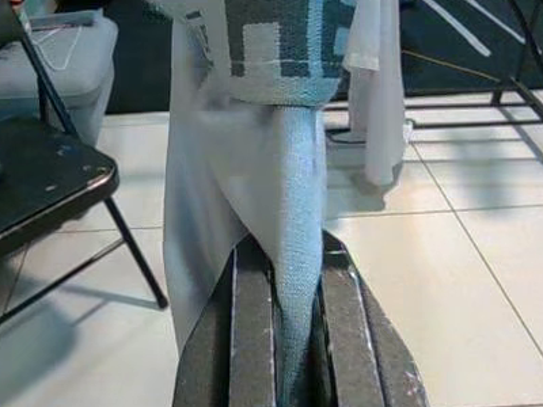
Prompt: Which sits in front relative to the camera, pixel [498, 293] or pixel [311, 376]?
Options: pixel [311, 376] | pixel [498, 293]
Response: pixel [311, 376]

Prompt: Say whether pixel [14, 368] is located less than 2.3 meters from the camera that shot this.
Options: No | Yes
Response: Yes

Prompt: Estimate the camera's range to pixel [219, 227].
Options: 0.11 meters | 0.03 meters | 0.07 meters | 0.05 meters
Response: 0.11 meters

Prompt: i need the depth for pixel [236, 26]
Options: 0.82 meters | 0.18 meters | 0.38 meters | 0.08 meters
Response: 0.08 meters

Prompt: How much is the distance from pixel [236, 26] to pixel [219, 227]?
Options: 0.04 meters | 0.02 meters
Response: 0.04 meters

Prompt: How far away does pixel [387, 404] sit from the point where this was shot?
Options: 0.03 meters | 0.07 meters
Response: 0.07 meters

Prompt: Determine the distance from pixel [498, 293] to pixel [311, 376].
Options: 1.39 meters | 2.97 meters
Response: 1.39 meters

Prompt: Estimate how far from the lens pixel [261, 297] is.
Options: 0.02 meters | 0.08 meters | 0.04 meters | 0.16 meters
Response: 0.08 meters

